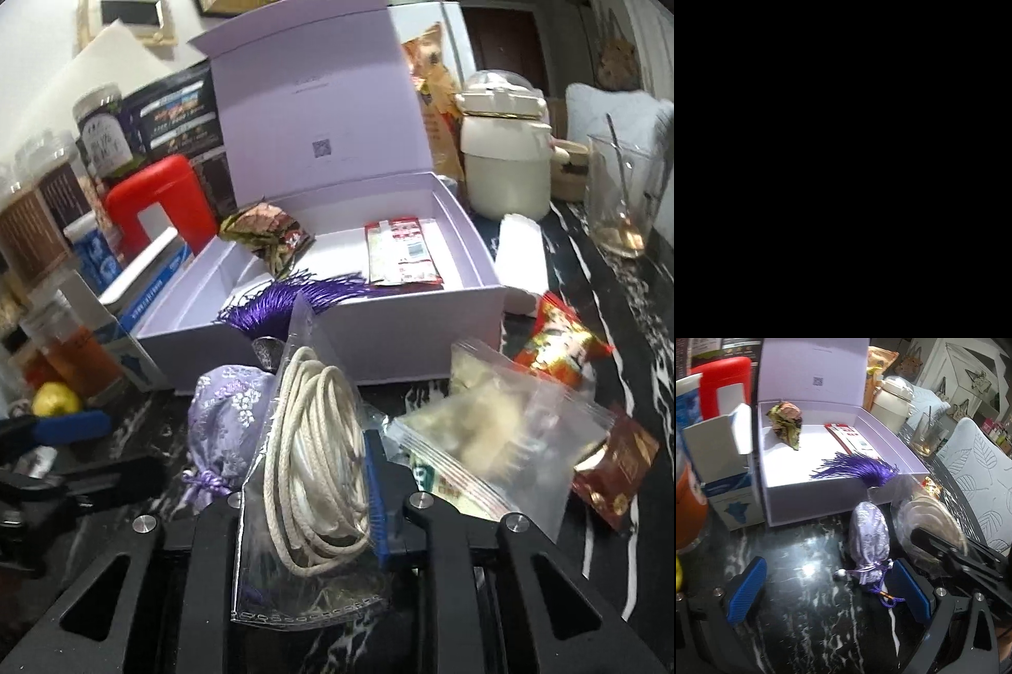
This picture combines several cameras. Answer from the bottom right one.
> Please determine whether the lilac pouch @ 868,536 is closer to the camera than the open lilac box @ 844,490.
Yep
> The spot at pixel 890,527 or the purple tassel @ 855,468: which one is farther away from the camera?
The spot at pixel 890,527
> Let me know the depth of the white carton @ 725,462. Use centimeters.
~7.7cm
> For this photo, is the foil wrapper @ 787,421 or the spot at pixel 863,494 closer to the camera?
The spot at pixel 863,494
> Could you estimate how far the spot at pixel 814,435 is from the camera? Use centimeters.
~27.4cm
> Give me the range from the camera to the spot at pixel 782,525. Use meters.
~0.158m
